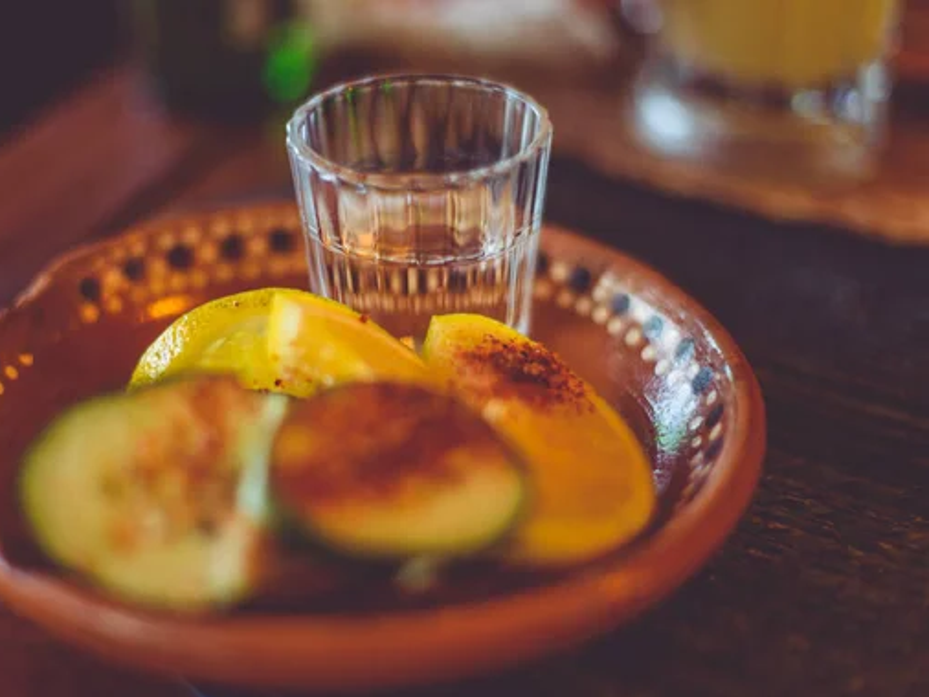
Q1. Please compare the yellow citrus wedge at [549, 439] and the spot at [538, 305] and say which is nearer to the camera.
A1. yellow citrus wedge at [549, 439]

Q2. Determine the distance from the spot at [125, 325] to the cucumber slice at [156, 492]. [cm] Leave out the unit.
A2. 9.1

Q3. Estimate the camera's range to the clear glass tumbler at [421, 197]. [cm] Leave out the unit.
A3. 33.1

